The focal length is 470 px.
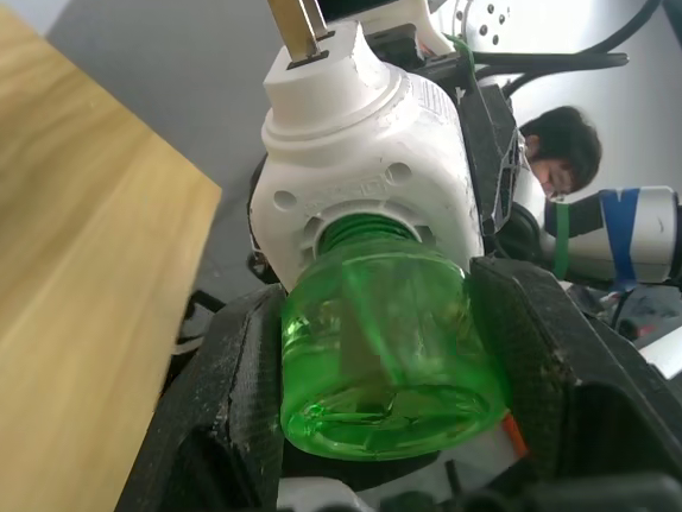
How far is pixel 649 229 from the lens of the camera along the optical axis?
27.4cm

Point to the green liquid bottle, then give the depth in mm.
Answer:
[385,342], 82 mm

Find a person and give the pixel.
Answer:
(560, 149)

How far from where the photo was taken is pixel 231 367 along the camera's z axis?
0.228ft

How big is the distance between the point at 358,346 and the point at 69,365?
10.21 inches

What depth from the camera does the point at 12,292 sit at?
268 mm

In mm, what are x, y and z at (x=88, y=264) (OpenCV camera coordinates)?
(-177, 6, 325)

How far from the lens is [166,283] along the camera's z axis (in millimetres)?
391

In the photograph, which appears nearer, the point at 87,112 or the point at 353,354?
the point at 353,354

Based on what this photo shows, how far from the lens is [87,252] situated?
13.00 inches

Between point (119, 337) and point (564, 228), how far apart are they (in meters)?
0.308

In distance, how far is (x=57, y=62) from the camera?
42.5cm

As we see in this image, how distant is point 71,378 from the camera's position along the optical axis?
27.4cm

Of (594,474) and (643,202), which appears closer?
(594,474)

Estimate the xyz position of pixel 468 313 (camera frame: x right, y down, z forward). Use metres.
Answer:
(0.025, 0.011, 0.090)

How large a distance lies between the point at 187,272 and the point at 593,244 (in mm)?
329

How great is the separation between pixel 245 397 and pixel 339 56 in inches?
2.79

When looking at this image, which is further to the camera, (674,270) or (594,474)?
(674,270)

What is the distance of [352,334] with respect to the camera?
84 mm
